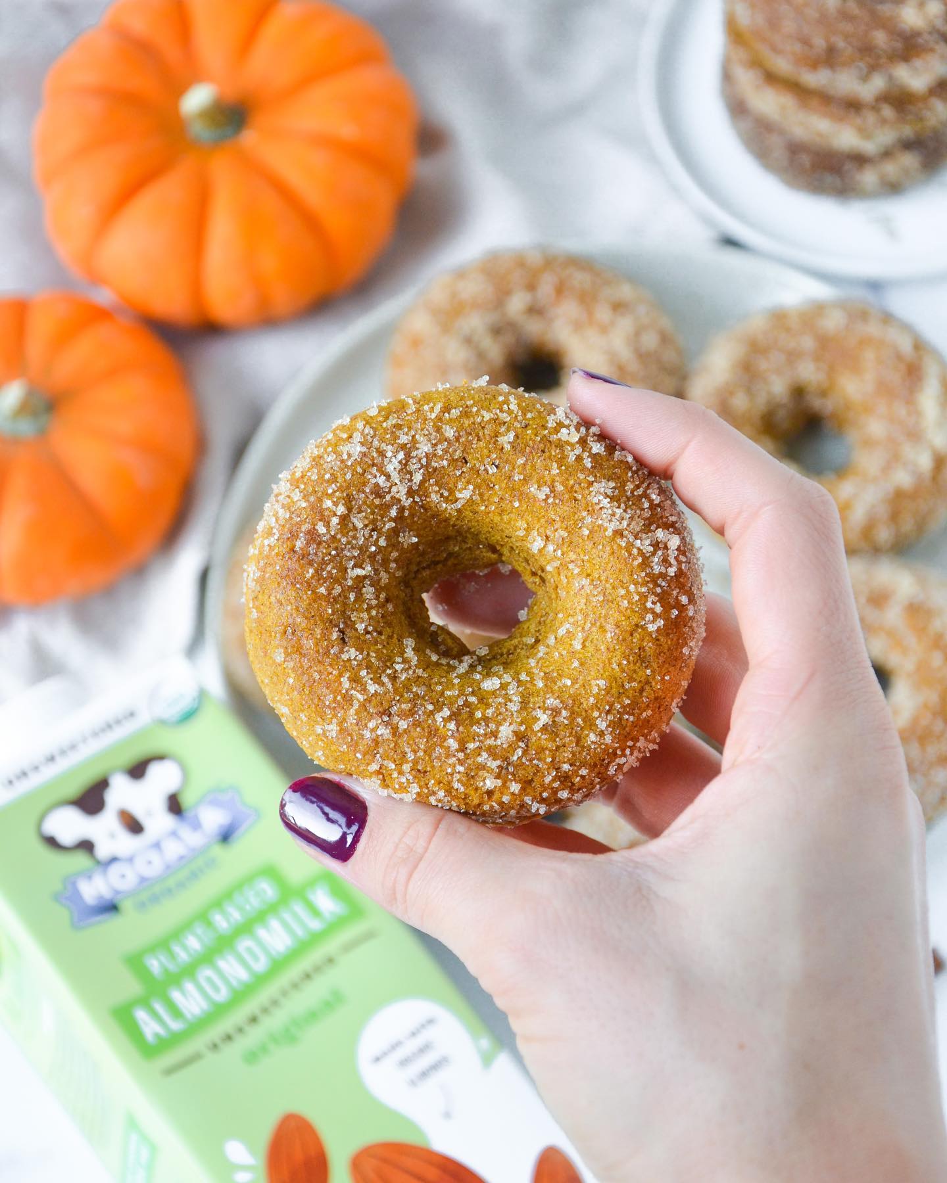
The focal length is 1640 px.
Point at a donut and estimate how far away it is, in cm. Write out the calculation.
Position in the image: (458, 524)
Edge pixels: (252, 545), (692, 662)
Size in pixels = √((692 - 252)² + (662 - 545)²) = 455 px
Physical size ≈ 7.9 cm
Distance from the camera = focal length × physical size / size in pixels = 1640 × 7.9 / 455 = 28.5 cm
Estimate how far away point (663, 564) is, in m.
0.28
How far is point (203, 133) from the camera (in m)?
0.44
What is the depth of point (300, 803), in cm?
29.0
